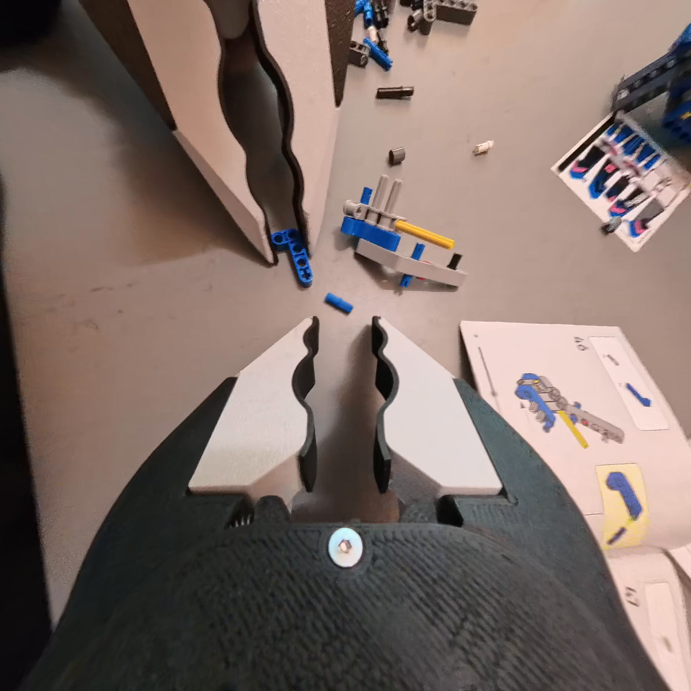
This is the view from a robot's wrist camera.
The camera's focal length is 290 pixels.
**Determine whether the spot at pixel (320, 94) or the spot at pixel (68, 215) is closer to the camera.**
the spot at pixel (320, 94)

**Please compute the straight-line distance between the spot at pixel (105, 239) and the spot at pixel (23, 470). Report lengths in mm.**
roughly 112 millimeters

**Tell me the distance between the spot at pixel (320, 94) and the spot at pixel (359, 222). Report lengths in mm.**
roughly 55 millimeters

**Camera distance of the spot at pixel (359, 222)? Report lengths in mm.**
roughly 155 millimeters

